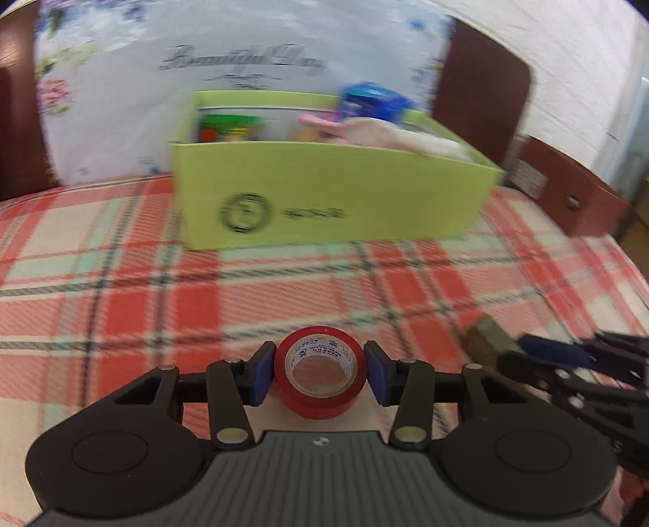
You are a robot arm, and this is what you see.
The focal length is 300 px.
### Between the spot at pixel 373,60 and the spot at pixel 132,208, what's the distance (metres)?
Around 0.299 metres, point to point.

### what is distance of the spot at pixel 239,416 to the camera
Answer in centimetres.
The depth is 6.8 centimetres.

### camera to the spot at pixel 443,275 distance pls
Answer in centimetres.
Its depth is about 24.7 centimetres.

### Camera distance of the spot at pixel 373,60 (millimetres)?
Roughly 275 millimetres from the viewpoint.

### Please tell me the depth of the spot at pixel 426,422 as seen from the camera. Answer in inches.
I'd say 2.5 inches.

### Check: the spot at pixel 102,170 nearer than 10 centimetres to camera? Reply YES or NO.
NO

